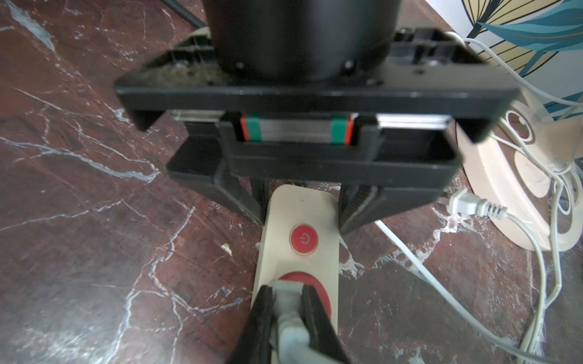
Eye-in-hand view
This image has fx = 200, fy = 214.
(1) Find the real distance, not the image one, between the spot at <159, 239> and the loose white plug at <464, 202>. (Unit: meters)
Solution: They're about 0.253 meters apart.
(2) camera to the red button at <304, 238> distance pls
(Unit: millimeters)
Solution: 122 millimeters.
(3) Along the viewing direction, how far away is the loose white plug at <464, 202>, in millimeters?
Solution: 190 millimeters from the camera.
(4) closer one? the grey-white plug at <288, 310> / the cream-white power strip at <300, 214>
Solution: That's the grey-white plug.
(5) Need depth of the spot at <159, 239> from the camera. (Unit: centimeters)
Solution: That's 12.8 centimeters.
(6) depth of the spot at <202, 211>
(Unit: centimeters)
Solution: About 14.0 centimeters from the camera.
